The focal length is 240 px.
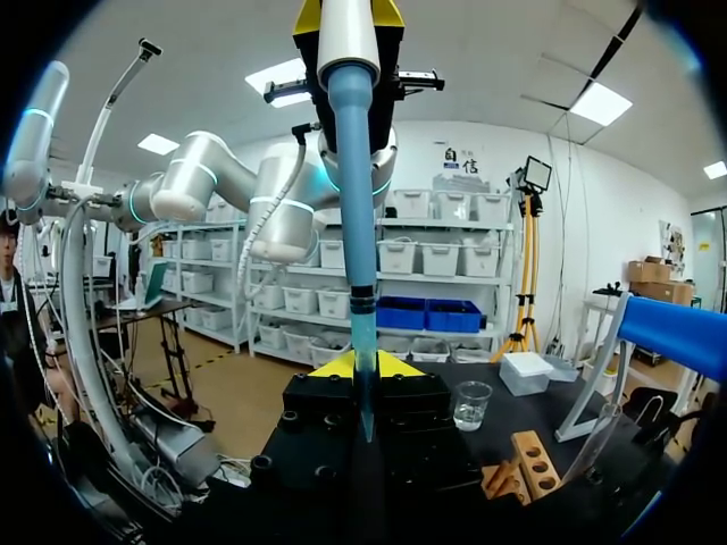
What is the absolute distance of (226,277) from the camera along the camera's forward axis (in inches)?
109.17

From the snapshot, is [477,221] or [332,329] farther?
[332,329]

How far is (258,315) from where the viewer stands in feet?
7.743

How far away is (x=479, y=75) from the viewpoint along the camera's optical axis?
4.525ft

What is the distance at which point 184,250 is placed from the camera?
238.0 centimetres

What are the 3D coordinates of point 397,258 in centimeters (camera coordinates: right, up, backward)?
(21.0, 5.0, -175.6)

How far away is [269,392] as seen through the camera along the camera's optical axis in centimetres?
156.0

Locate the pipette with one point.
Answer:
(351, 170)

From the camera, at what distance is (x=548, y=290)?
1988 mm

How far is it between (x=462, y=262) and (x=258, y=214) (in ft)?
5.487

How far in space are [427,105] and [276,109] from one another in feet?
5.308

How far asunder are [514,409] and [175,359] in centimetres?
267.2

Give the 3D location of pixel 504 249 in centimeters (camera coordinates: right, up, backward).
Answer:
(122.9, 14.3, -190.9)

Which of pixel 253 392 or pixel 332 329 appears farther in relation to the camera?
pixel 332 329

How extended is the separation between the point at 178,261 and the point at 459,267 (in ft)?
10.591

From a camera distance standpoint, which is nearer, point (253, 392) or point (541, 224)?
point (253, 392)

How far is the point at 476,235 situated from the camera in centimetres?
197.4

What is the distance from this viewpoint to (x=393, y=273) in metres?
1.781
